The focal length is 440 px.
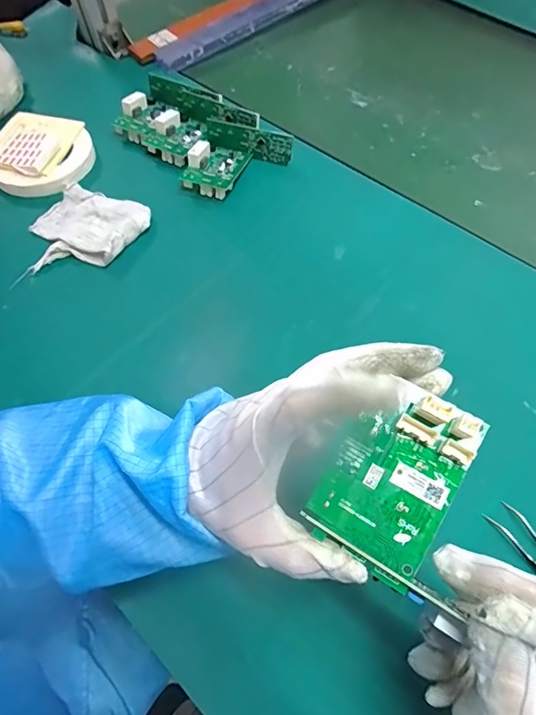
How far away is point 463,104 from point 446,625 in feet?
1.968

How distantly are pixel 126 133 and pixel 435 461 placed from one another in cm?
49.8

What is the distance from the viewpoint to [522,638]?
16.7 centimetres

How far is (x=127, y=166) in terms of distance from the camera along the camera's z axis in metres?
0.497

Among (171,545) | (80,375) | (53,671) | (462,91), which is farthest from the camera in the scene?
(462,91)

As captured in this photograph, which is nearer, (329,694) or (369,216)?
(329,694)

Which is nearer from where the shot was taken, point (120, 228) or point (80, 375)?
point (80, 375)

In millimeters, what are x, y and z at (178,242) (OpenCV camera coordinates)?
(-91, -117, 450)

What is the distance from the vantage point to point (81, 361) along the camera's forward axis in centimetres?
38.3

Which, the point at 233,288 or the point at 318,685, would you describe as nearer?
the point at 318,685

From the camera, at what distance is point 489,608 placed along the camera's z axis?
174mm

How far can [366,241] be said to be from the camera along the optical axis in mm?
441

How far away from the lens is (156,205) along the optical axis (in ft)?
1.547

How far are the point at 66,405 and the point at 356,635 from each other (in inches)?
10.07

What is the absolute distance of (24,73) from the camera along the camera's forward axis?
1.902 ft

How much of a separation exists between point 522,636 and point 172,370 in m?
0.298

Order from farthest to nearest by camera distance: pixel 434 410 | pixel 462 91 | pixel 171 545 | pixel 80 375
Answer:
pixel 462 91
pixel 80 375
pixel 171 545
pixel 434 410

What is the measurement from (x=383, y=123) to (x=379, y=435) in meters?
0.475

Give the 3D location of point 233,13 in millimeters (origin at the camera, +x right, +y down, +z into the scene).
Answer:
(-49, -485, 621)

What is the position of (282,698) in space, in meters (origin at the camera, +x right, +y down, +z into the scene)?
(0.009, 0.212, 0.274)

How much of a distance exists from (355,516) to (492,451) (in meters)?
0.199

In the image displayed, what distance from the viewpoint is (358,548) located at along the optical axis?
0.201 meters

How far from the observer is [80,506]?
0.262 m
